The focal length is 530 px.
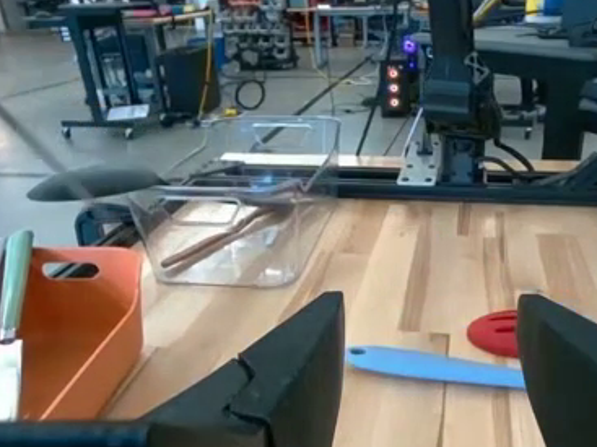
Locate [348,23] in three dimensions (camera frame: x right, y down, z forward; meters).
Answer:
(0.466, -1.815, 4.761)

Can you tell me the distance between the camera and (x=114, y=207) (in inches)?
25.51

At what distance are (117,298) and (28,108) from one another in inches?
208.34

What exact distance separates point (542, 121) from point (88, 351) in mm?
890

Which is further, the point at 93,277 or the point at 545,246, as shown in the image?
the point at 545,246

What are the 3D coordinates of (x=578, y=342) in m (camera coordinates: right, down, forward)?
(0.043, 0.018, 0.075)

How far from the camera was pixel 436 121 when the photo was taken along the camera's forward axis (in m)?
0.615

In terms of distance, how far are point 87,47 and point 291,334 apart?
4.472 metres

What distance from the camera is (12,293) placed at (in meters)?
0.401

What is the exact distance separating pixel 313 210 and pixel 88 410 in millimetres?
315

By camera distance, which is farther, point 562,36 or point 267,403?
point 562,36

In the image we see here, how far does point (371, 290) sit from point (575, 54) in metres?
0.664

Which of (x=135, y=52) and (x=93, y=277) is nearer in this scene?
(x=93, y=277)

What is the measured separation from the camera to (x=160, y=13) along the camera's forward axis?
170.05 inches

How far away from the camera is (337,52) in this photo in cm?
485.4

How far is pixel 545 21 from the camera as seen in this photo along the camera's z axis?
44.61 inches

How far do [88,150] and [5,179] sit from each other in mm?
582

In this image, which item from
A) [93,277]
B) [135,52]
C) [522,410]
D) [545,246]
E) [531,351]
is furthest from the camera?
[135,52]

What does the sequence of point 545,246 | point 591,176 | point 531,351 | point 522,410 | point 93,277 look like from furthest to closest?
point 591,176 > point 545,246 > point 93,277 > point 522,410 > point 531,351

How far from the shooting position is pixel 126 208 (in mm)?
645

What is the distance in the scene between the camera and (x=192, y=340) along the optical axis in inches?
17.74

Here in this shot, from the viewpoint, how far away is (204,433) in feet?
0.150

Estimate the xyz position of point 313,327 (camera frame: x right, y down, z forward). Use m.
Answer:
(0.003, 0.017, 0.088)
